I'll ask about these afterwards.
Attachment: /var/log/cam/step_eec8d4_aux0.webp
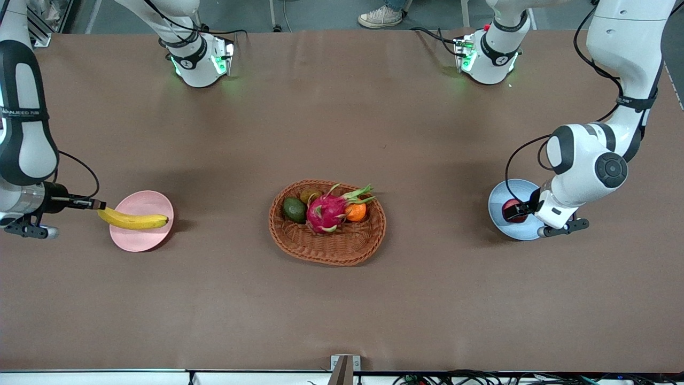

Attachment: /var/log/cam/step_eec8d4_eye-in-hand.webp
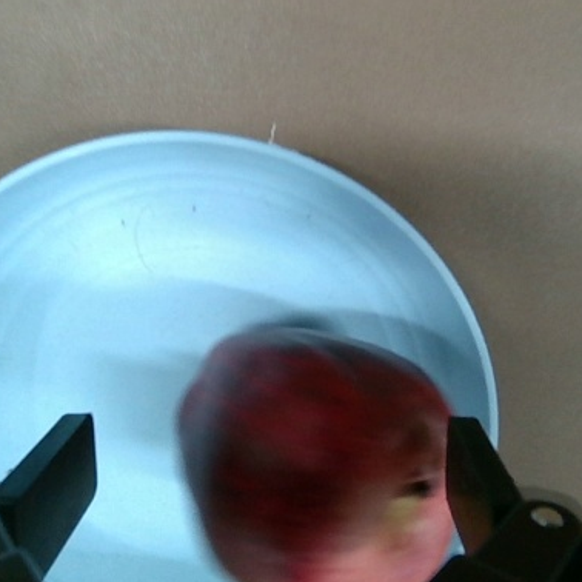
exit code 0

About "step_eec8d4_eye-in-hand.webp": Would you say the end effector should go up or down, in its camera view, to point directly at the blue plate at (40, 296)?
up
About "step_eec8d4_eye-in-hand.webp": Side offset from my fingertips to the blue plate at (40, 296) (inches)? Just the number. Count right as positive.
-3
